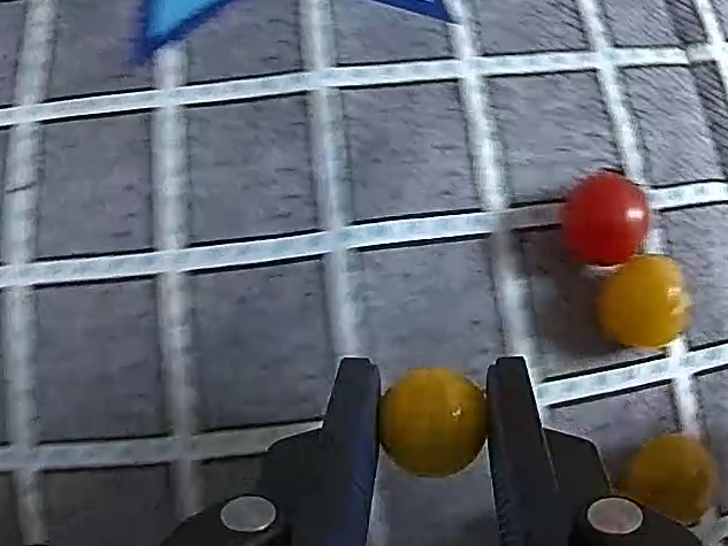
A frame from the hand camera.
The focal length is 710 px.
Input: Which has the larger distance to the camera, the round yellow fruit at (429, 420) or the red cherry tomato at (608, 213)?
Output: red cherry tomato
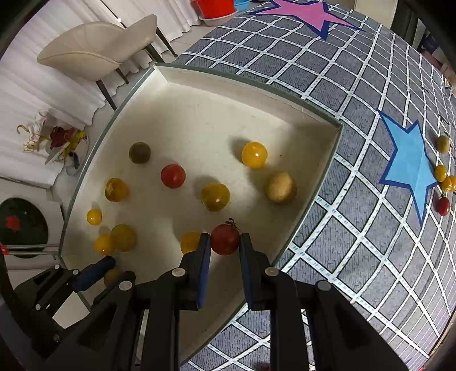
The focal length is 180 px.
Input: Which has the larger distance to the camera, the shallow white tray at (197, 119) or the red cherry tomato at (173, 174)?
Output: shallow white tray
